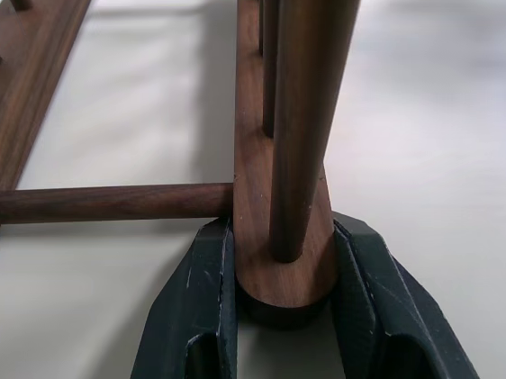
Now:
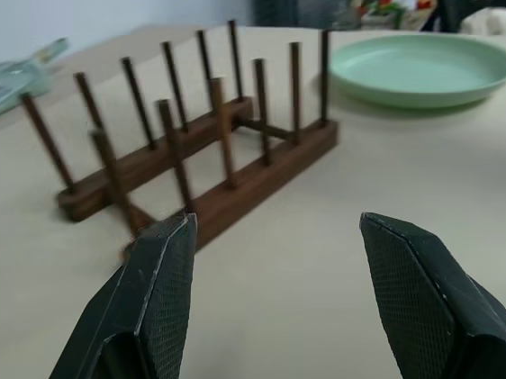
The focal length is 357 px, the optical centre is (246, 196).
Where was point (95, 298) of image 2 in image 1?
on the gripper
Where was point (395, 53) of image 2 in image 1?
out of view
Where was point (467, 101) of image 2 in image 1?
out of view
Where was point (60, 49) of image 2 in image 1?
out of view
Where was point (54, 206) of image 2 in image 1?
out of view
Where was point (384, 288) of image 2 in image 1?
on the gripper
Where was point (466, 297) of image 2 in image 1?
on the gripper
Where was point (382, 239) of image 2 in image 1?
on the gripper
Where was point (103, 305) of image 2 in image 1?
on the gripper
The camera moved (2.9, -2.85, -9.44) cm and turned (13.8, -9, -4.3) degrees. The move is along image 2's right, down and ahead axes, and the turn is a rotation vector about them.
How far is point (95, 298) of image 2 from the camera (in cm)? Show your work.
Same point in image 1: it moves with the camera, so can't triangulate
Estimated depth ≈ 6.7 cm
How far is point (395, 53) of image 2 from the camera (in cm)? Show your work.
Same point in image 1: out of view, so can't triangulate
Estimated depth ≈ 46.2 cm
